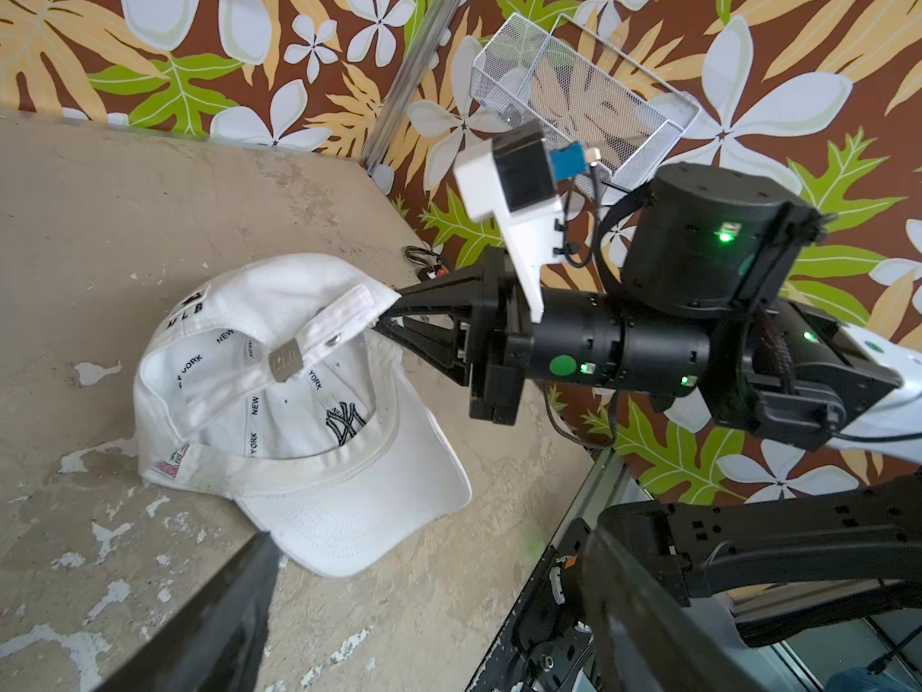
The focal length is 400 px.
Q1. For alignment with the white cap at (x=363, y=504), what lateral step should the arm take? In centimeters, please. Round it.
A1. Left 6 cm

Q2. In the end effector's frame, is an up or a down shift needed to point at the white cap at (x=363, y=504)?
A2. Down

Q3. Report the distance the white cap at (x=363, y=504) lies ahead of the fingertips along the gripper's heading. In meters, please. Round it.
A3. 0.18 m

